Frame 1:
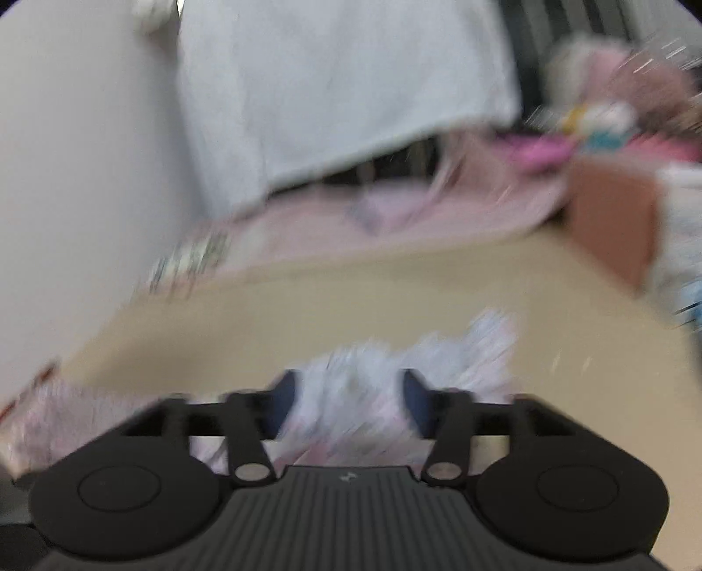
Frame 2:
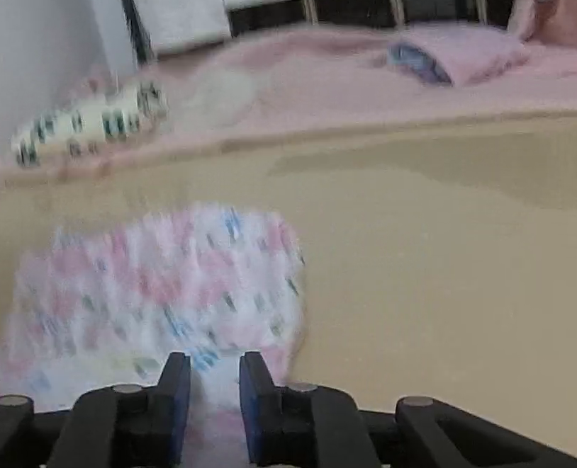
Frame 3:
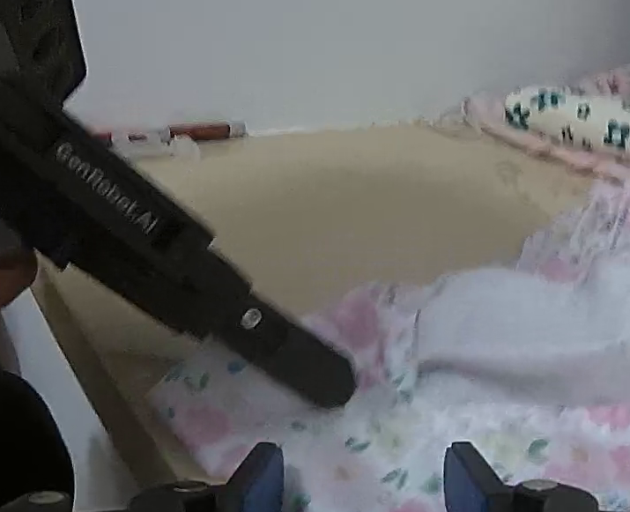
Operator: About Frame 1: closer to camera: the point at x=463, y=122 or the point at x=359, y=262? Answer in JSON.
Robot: {"answer": "point at x=359, y=262"}
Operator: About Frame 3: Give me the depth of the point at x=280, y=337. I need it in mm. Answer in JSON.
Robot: {"answer_mm": 180}
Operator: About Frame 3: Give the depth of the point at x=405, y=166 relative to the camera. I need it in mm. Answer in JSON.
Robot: {"answer_mm": 534}
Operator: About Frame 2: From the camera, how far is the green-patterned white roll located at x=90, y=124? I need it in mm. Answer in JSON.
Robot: {"answer_mm": 511}
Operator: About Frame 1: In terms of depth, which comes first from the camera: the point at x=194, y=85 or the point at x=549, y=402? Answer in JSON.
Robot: {"answer": "point at x=549, y=402"}
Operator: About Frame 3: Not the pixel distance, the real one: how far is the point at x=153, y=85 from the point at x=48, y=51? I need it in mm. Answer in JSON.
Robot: {"answer_mm": 316}
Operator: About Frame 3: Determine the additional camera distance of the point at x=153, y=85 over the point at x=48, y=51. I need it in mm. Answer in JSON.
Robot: {"answer_mm": 307}
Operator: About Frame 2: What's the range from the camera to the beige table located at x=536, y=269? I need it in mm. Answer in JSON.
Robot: {"answer_mm": 240}
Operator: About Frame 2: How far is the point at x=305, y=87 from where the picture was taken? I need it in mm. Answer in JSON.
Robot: {"answer_mm": 574}
